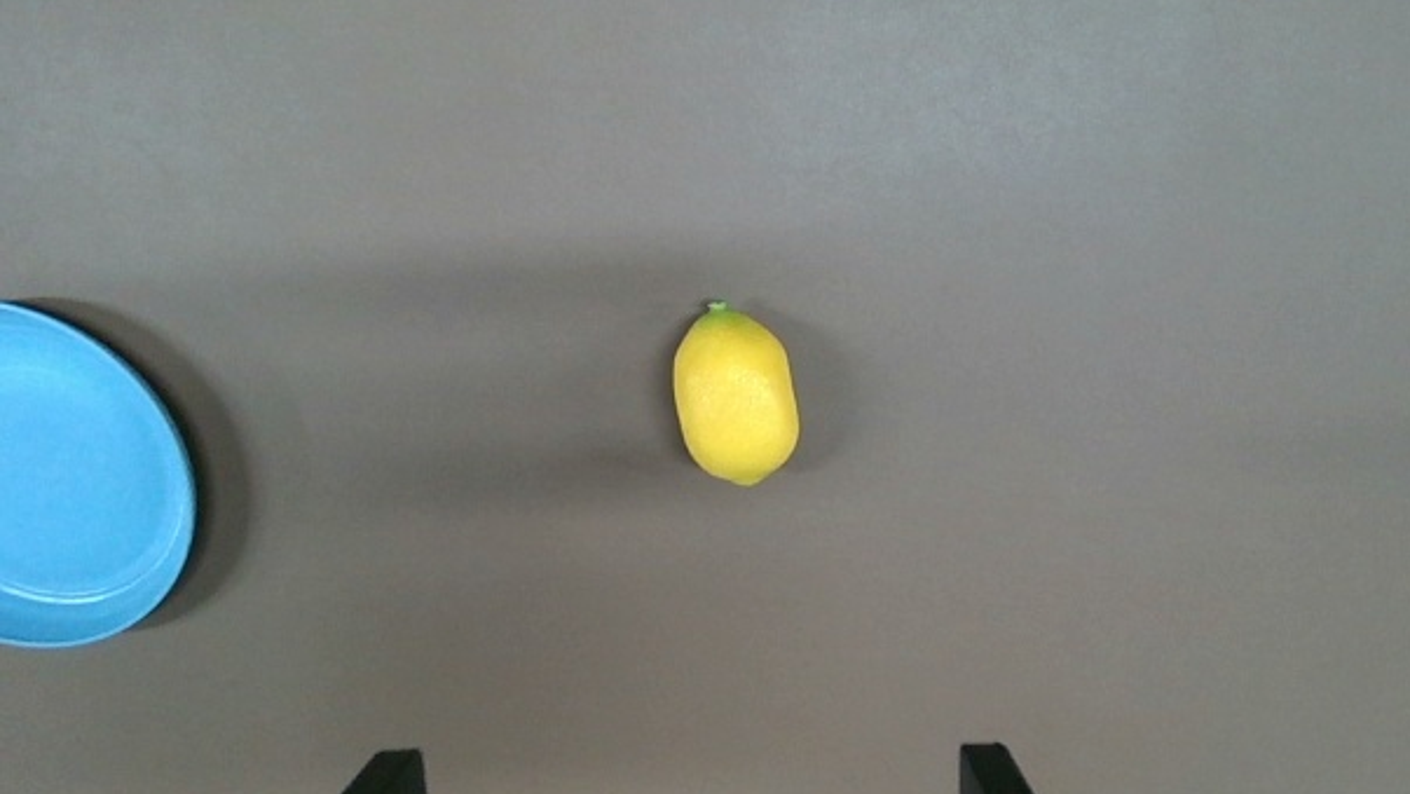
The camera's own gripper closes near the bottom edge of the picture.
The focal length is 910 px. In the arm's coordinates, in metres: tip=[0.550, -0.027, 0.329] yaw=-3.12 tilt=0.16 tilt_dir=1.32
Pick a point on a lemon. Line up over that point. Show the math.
Lemon: at (731, 375)
Spot straight below the gripper: (749, 398)
Offset right in the image: about -0.009 m
Offset up in the image: about 0.011 m
Image right, in the arm's axes = (cos(yaw), sin(yaw)) = (cos(-3.12), sin(-3.12)) = (-1.000, -0.022)
Image up, in the arm's axes = (-sin(yaw), cos(yaw)) = (0.022, -1.000)
Move = offset right * image right + offset up * image up = -0.009 * (-1.000, -0.022) + 0.011 * (0.022, -1.000) = (0.009, -0.011) m
Target = tip + move = (0.550, -0.027) + (0.009, -0.011) = (0.559, -0.038) m
Distance to move = sqrt(0.009^2 + (-0.011)^2) = 0.014 m
Already lined up (within 0.02 m)? 0.014 < 0.02, so yes
